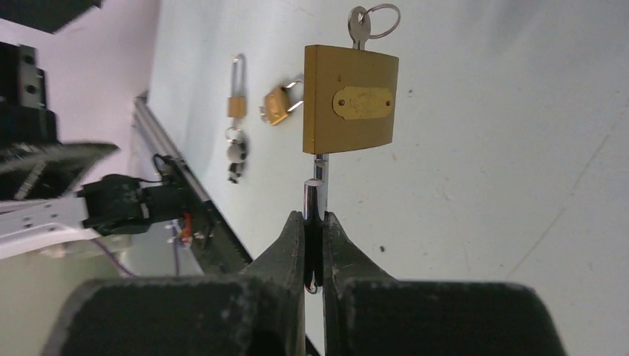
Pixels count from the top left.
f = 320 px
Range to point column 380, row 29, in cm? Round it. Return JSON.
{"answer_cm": 27}
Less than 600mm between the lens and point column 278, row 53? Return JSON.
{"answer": true}
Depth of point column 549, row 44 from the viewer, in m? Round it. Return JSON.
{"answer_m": 0.19}
